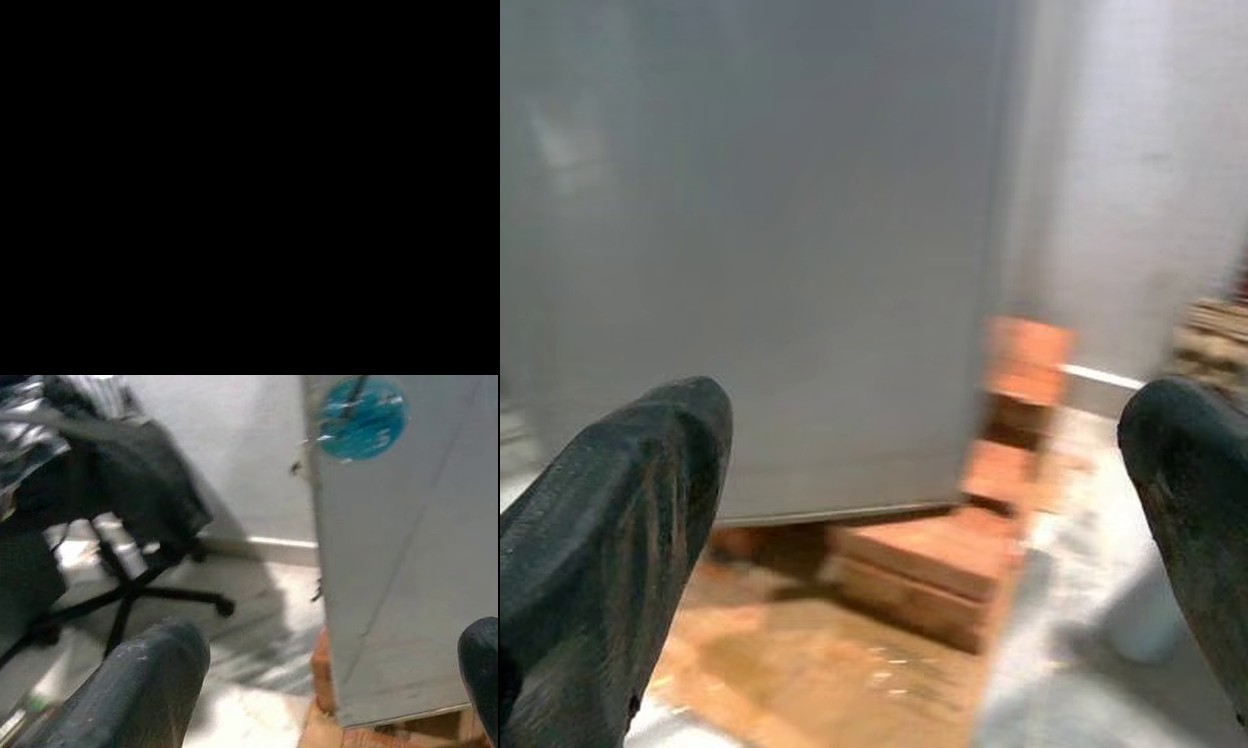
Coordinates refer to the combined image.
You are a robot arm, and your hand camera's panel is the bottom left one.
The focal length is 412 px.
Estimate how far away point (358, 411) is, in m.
0.34
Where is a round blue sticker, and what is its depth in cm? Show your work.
Location: (361, 416)
Endpoints: (320, 408), (402, 431)
Apparent span = sqrt((402 - 320)^2 + (431 - 408)^2) = 85 px
Actual span: about 7.4 cm
Distance from the camera = focal length * actual span / apparent span = 412 * 7.4 / 85 = 35.9 cm
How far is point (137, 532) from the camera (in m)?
0.82
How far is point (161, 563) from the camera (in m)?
0.88
